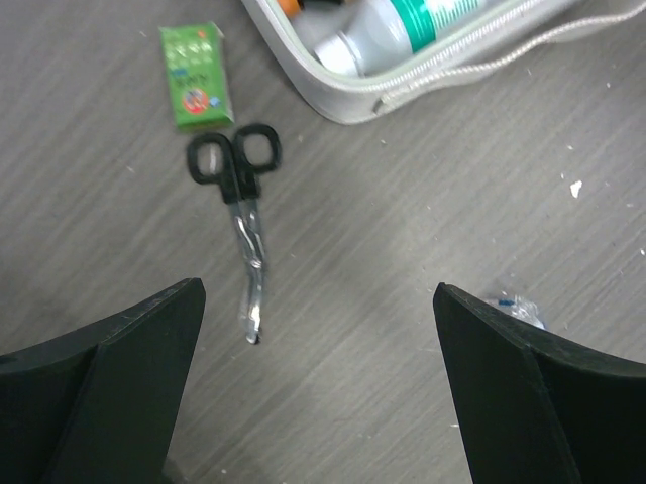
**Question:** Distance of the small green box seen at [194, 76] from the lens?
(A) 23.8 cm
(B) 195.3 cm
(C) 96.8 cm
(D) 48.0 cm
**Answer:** A

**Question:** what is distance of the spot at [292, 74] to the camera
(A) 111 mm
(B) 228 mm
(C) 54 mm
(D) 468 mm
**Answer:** B

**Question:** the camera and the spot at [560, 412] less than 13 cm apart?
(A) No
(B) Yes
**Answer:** B

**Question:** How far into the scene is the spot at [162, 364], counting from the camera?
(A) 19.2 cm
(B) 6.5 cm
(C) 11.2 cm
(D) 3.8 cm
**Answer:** C

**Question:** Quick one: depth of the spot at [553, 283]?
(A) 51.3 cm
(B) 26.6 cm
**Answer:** B

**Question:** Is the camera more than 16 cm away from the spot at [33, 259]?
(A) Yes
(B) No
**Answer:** A

